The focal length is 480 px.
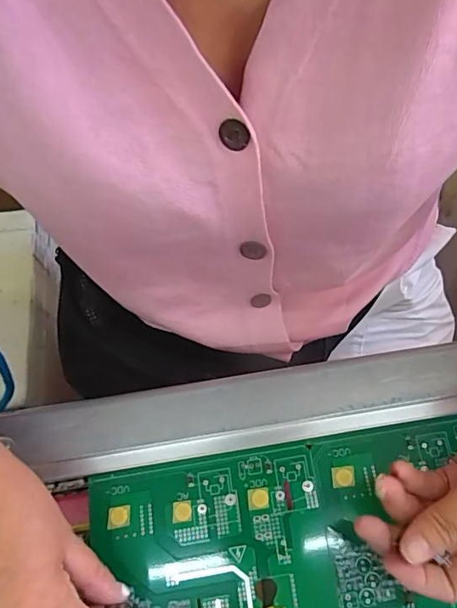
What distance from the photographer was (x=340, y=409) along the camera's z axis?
0.971 ft

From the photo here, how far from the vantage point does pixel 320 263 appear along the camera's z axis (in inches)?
11.90

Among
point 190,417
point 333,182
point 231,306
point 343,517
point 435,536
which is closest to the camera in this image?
point 435,536

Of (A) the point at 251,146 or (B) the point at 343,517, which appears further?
(B) the point at 343,517

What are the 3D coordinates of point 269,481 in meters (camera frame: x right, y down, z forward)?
(0.026, 0.111, 0.290)

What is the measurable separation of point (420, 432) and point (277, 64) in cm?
22.4

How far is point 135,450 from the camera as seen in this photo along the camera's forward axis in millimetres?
300

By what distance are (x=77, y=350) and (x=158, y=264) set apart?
0.573ft

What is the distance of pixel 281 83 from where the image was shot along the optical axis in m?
0.23

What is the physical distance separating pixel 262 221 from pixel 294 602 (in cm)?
21.6

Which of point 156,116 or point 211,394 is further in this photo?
point 211,394

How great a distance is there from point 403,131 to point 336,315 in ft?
0.59

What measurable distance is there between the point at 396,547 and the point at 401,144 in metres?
0.20

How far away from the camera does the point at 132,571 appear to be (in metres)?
0.28

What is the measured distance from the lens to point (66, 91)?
0.22m

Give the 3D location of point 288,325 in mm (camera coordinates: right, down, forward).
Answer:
(46, 17, 361)

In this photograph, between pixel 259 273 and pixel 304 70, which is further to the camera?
pixel 259 273

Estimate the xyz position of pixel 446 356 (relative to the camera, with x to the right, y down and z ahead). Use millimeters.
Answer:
(145, 35, 305)

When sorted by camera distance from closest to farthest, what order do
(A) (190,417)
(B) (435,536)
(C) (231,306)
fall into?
(B) (435,536)
(A) (190,417)
(C) (231,306)

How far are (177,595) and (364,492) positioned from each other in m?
0.13

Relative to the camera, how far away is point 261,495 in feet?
0.94

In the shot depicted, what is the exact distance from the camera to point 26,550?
0.704 ft

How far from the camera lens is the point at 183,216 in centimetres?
26.6
